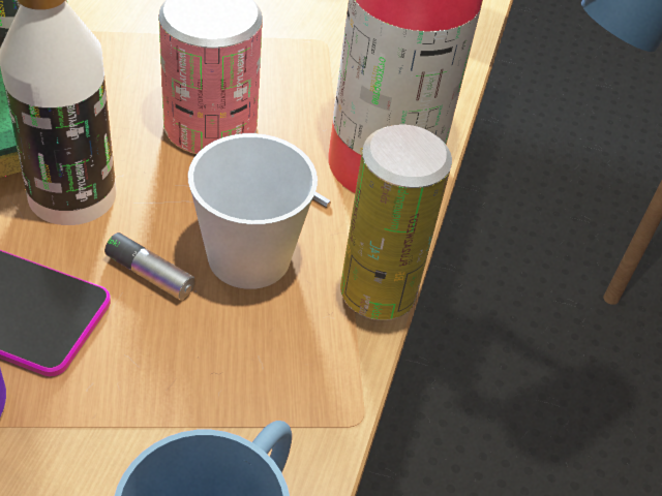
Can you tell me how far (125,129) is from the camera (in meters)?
0.738

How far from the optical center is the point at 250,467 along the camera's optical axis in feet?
1.540

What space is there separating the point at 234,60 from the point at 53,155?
0.467ft

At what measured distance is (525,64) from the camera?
7.212ft

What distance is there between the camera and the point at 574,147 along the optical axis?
201.9 cm

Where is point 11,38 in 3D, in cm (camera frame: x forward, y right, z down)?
(57.0, -19.5, -12.8)

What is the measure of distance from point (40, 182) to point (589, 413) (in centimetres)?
116.9

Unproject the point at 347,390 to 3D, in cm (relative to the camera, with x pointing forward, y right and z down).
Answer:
(59.8, 1.0, 9.0)

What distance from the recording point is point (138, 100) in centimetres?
76.3

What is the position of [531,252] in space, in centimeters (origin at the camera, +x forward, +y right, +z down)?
(180.3, 38.0, 0.9)

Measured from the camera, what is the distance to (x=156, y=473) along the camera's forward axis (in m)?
0.468

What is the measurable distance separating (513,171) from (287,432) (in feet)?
5.038

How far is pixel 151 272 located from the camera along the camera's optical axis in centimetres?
62.6

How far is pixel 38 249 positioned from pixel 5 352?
93mm

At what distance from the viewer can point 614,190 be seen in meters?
1.941

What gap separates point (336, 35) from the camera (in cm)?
84.8

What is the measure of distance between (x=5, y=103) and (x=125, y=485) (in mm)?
376
